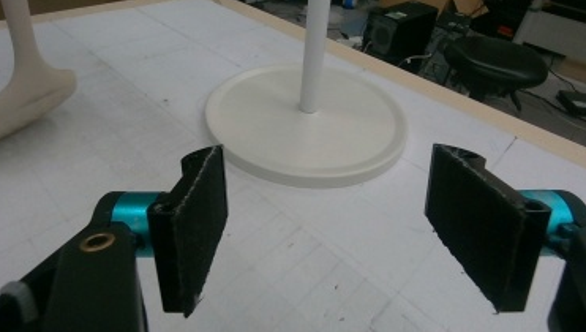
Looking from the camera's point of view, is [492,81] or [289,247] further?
[492,81]

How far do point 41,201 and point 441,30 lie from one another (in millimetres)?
1768

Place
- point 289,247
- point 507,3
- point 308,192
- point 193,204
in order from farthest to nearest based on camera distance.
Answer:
point 507,3, point 308,192, point 289,247, point 193,204

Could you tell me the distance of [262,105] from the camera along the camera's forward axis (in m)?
0.354

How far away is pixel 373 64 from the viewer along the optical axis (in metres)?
0.491

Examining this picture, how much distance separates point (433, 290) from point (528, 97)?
6.688 feet

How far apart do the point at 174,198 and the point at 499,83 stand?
1153mm

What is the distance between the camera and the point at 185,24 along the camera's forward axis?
0.542 meters

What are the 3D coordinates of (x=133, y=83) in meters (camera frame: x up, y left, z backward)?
(0.095, 0.183, -0.389)

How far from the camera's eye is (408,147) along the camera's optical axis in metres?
0.338

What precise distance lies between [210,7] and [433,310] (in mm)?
609

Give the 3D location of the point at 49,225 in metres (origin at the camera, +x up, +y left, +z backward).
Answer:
(-0.041, 0.168, -0.235)

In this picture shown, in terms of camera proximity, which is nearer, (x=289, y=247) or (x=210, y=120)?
(x=289, y=247)

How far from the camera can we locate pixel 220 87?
375 millimetres

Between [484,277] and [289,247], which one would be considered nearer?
[484,277]

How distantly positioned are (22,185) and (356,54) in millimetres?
435

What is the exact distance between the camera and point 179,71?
1.372 ft

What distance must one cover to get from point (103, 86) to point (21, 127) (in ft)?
0.349

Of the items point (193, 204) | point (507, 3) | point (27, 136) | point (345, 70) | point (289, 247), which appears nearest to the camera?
point (193, 204)

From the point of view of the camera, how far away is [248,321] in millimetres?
197

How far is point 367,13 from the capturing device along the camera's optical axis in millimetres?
2491

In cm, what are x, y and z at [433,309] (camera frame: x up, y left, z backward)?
(-8.8, -8.6, -21.2)

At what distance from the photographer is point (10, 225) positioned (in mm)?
233
